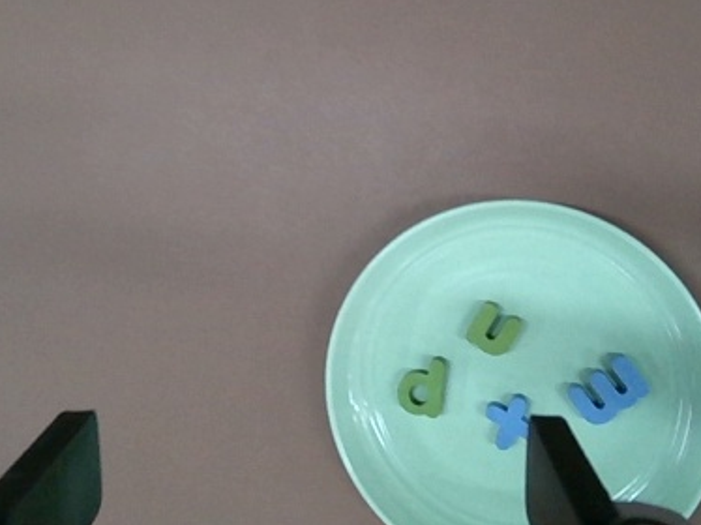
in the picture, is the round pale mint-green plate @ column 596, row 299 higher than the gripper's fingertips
Yes.

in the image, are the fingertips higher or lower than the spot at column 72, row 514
Higher.

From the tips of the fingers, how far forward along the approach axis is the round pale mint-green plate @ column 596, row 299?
21.3 centimetres.

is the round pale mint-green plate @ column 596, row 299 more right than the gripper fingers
Yes.

